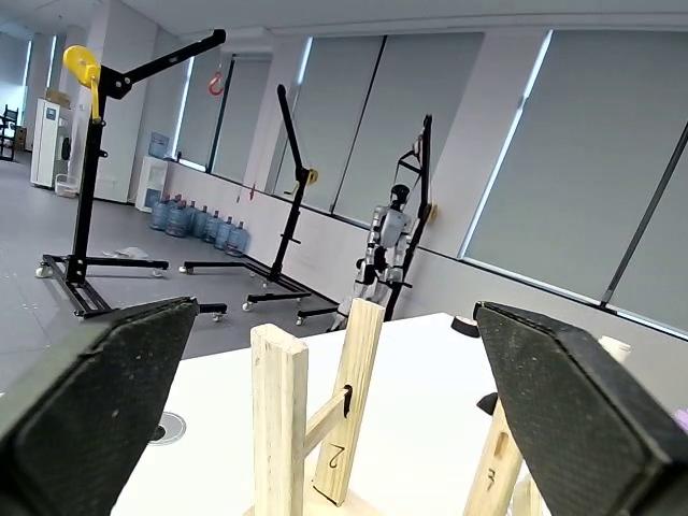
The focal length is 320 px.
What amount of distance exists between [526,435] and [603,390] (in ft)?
0.07

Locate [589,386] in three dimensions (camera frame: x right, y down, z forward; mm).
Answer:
(47, 20, 63)

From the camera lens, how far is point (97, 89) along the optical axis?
163.2 cm

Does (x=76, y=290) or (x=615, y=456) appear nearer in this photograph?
(x=615, y=456)

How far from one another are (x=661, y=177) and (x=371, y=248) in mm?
1758

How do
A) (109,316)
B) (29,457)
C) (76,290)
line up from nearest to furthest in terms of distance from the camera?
(29,457) → (109,316) → (76,290)

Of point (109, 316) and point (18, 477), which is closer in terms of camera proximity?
point (18, 477)

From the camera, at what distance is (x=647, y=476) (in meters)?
0.06

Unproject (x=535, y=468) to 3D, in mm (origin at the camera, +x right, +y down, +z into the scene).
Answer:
(44, 42, 74)

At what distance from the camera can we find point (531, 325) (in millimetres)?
75

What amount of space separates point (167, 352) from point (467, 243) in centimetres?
268.5

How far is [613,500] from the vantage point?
0.06 m

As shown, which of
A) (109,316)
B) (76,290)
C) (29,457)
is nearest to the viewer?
(29,457)

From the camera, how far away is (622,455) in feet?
0.20

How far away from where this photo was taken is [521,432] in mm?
77

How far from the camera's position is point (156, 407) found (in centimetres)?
8.5

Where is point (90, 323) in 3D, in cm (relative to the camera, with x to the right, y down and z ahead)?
(-5.1, 0.8, 6.6)

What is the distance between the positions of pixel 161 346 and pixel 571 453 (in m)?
0.09

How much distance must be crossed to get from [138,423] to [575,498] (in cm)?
9.8

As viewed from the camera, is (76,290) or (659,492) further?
(76,290)

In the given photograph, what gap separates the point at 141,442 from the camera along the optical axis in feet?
0.26

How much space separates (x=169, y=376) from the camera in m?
0.09
